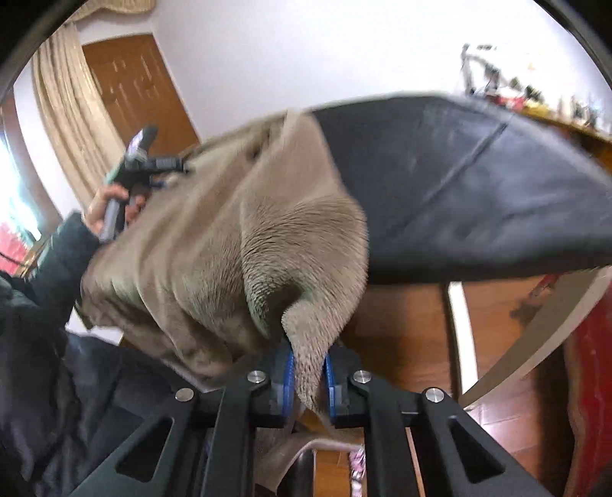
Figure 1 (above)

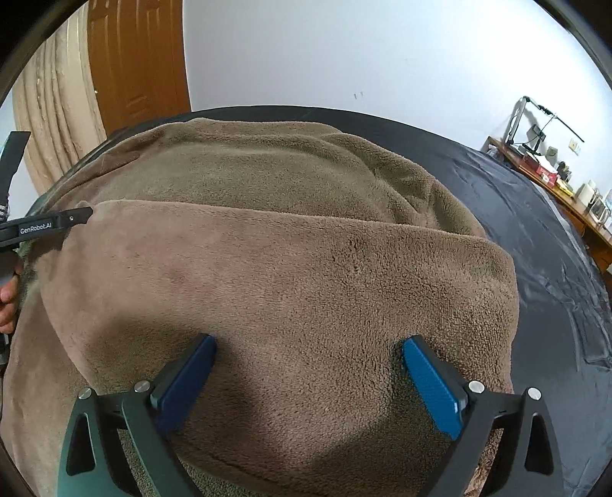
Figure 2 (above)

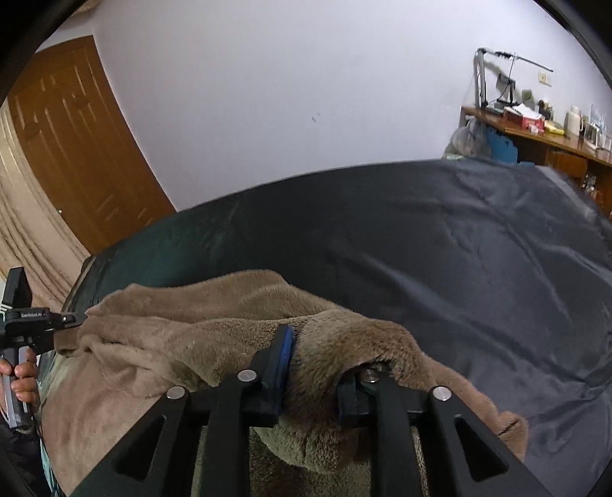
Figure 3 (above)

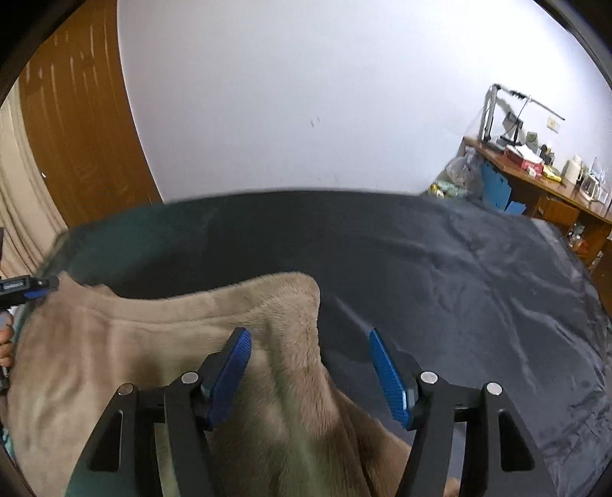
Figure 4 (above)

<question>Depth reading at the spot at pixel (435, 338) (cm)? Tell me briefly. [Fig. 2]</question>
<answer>10.4 cm from the camera.</answer>
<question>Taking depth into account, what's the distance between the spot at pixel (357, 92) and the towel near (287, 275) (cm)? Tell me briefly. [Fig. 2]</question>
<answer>146.7 cm or so.</answer>
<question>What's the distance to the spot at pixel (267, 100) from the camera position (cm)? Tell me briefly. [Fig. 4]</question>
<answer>Estimated at 102.5 cm.</answer>
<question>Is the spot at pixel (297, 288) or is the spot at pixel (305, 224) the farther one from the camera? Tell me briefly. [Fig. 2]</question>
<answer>The more distant is the spot at pixel (305, 224).</answer>
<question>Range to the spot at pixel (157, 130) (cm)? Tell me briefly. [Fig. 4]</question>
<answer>113.4 cm, roughly.</answer>
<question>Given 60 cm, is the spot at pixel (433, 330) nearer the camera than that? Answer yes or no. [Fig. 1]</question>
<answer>No.</answer>
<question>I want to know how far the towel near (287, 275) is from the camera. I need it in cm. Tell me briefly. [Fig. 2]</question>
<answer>Somewhere near 12.3 cm.</answer>
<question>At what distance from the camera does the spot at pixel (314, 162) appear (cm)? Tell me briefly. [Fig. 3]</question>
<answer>It's about 129.9 cm away.</answer>
